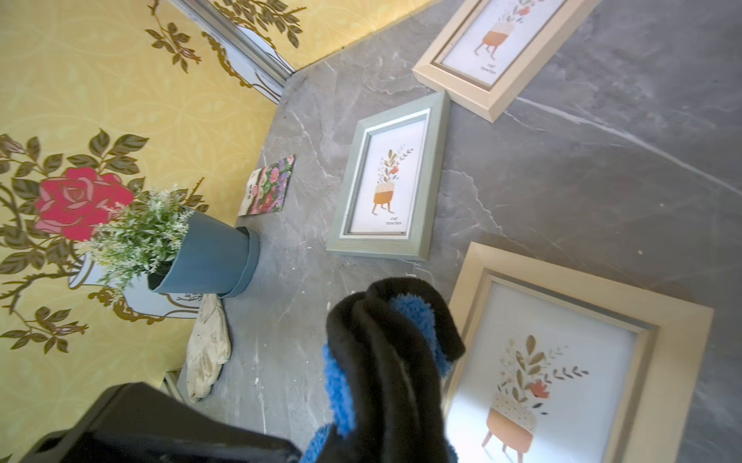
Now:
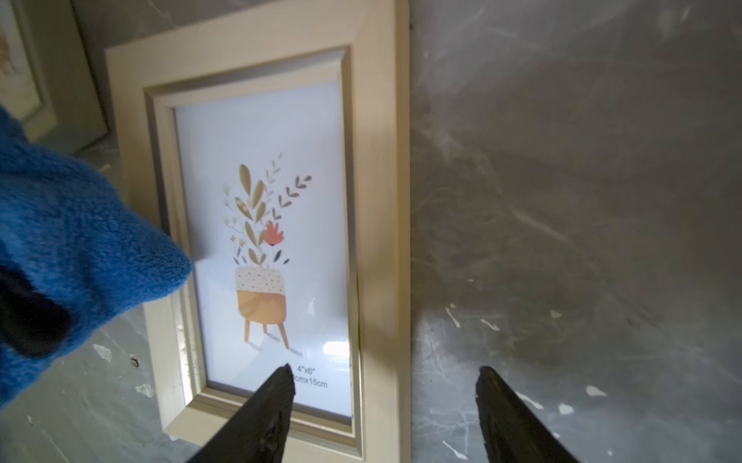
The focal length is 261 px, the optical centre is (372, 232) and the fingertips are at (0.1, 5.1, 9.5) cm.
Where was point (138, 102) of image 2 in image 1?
[478, 270]
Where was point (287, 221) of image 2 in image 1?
[555, 388]
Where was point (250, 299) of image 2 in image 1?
[500, 420]
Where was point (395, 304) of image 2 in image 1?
out of view
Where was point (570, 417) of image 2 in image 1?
out of view
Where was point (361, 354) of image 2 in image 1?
out of view
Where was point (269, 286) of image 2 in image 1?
[521, 420]
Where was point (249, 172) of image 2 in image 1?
[535, 343]
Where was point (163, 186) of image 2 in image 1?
[472, 315]
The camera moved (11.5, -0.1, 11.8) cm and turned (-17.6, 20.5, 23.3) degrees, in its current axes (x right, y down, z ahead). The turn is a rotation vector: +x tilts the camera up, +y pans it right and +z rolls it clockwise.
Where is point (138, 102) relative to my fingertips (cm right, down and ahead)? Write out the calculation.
Match in image 1: (478, 270)
Lens distortion: small
Without the rotation = (478, 270) rotated by (17.6, -20.5, -23.3) degrees = (372, 166)
Parallax in x = 372 - 138 = 234 px
Pixels from centre = 372 - 372 = 0 px
Depth = (focal length × move right - pixels from centre × move ahead) / parallax = (261 × 11.5 - 0 × 11.8) / 234 = (3001.5 - 0) / 234 = 3001.5 / 234 = 12.8 cm
Right of the camera ≈ -11.6 cm
Down from the camera ≈ -6.0 cm
From the fingertips = (right, down, depth) - fingertips = (-11.6, -6.0, 12.8) - (0.1, 5.1, 9.5) = (-11.7, -11.1, 3.3) cm
Would the fingertips close on that exact spot? no
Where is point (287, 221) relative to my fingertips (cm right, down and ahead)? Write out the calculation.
Match in image 1: (555, 388)
Lens distortion: small
Without the rotation = (555, 388) rotated by (17.6, -20.5, -23.3) degrees = (453, 232)
Parallax in x = 453 - 287 = 166 px
Pixels from centre = 453 - 372 = 81 px
Depth = (focal length × move right - pixels from centre × move ahead) / parallax = (261 × 11.5 - 81 × 11.8) / 166 = (3001.5 - 955.8) / 166 = 2045.7 / 166 = 12.3 cm
Right of the camera = (x - centre x) × depth / focal length = (287 - 372) × 12.3 / 261 = -4.0 cm
Down from the camera = (y - centre y) × depth / focal length = (221 - 232) × 12.3 / 261 = -0.5 cm
From the fingertips = (right, down, depth) - fingertips = (-4.0, -0.5, 12.3) - (0.1, 5.1, 9.5) = (-4.1, -5.6, 2.8) cm
Would the fingertips close on that exact spot? no
